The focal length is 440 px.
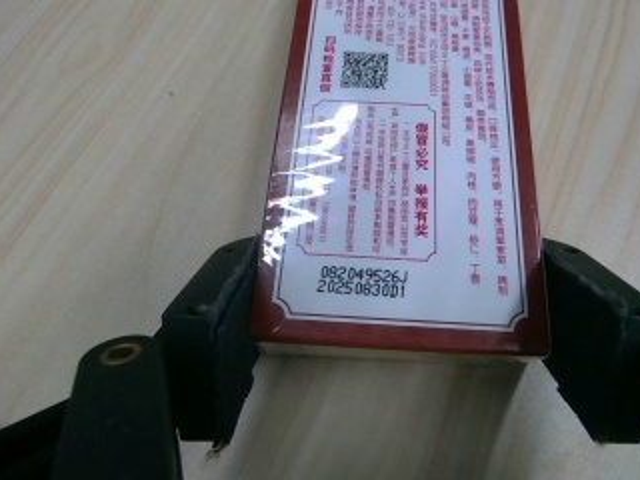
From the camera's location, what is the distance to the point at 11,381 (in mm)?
109

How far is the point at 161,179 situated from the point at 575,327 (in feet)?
0.357

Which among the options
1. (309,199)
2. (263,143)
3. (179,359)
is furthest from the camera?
(263,143)

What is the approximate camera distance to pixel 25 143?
0.134m

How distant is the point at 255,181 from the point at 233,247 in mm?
43

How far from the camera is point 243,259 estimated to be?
0.079 metres

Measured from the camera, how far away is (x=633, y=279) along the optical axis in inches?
4.12

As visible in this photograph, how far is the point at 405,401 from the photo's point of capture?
99 mm

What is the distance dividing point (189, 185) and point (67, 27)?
0.077m

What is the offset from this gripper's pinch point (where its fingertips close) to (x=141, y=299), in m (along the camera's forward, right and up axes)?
(0.001, -0.064, -0.007)

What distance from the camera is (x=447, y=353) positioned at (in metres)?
0.078

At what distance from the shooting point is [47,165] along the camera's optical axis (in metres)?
0.131

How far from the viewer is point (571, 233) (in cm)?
11.0

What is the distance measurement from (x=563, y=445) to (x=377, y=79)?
9.5 centimetres

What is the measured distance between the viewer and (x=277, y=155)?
0.315ft

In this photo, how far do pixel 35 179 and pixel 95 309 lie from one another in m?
0.045

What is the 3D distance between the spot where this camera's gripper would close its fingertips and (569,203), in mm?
52

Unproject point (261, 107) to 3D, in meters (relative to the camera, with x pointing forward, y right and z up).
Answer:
(0.132, -0.017, 0.040)

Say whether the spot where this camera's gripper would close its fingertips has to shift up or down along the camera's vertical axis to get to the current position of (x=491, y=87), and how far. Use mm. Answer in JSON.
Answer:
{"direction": "up", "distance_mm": 45}

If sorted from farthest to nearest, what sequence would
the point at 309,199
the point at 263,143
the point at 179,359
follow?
the point at 263,143 → the point at 309,199 → the point at 179,359

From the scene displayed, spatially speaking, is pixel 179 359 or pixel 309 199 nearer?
pixel 179 359

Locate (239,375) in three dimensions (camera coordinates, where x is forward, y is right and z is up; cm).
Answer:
(7.4, -1.3, -2.3)

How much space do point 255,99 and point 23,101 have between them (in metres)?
0.071

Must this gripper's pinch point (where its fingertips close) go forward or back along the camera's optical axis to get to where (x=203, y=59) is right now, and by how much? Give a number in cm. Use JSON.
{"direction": "forward", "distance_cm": 2.9}

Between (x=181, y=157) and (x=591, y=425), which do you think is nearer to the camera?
(x=591, y=425)

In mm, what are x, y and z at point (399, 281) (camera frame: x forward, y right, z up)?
(87, 16, -8)
